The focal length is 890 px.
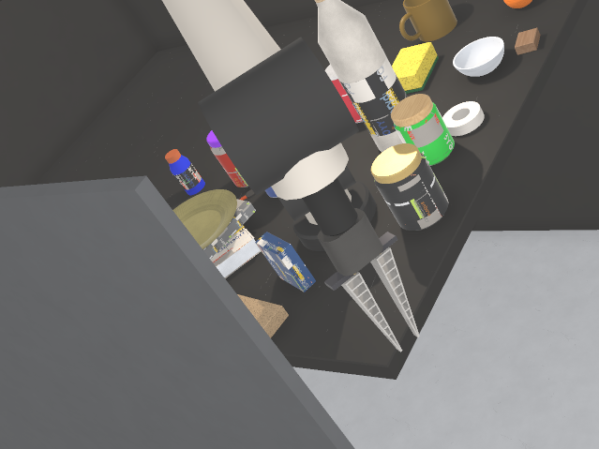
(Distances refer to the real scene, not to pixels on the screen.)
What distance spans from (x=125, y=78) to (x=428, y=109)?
1.326 metres

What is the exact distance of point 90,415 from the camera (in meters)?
1.465

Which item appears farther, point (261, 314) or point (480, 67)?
point (480, 67)

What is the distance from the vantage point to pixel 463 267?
7.907ft

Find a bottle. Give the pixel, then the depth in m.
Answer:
(185,172), 1.774 m

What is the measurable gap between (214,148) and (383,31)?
1.688 ft

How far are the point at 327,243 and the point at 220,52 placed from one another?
0.222 meters

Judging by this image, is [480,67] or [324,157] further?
[480,67]

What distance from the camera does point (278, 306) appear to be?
4.391 feet

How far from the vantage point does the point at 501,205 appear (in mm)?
2371

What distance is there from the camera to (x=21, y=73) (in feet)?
7.427

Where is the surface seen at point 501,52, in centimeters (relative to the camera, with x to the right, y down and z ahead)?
(35.4, -30.3, 155.0)

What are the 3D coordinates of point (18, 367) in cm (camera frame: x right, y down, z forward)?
(-46.2, 23.6, 146.4)

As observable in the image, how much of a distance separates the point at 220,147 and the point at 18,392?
0.568 metres

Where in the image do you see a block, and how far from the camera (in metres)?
(527, 41), 1.561 metres

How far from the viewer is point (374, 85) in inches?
57.63

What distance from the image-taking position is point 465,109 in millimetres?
1500

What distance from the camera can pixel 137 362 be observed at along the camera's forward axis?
1181mm
